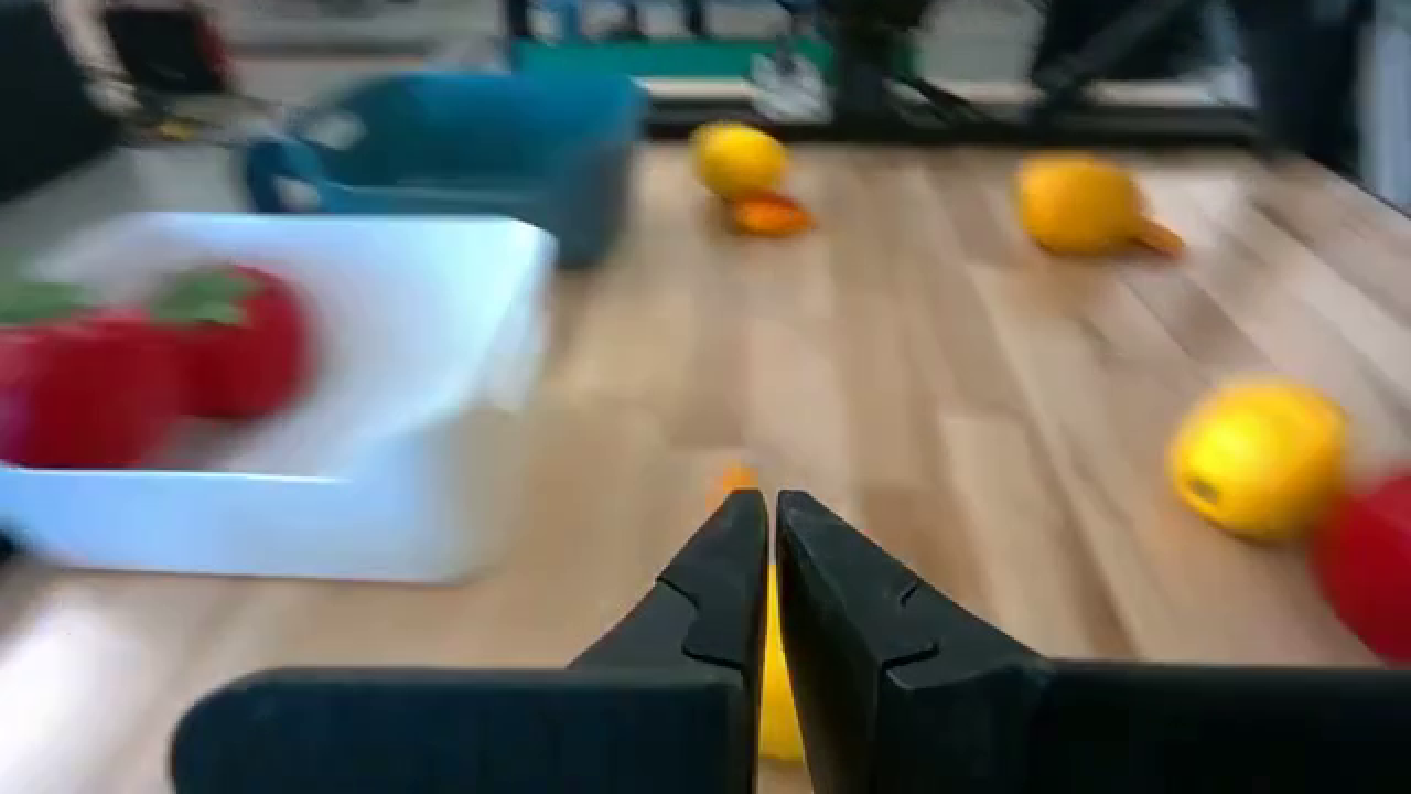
Input: To drag the lemon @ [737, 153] away from the red tomato @ [91, 387], should I pull it rightward in the picture?
(1) yes
(2) no
Output: (1)
Input: From the camera's perspective, is 'to the left of the lemon' a wrong description of where the red tomato @ [91, 387] is?
(1) yes
(2) no
Output: (2)
Input: With x growing to the right, is centre_x minus the white basket @ [349, 488]'s x greater than zero?
(1) yes
(2) no
Output: (1)
Input: In the OpenGL convention, where the camera looks down the negative z axis, which object has the more negative z value, the lemon or the red tomato @ [91, 387]?
(1) the lemon
(2) the red tomato
Output: (1)
Input: Leaving out the nearer of the lemon and the red tomato @ [91, 387] to the camera, is the red tomato @ [91, 387] the one left?
(1) yes
(2) no
Output: (2)
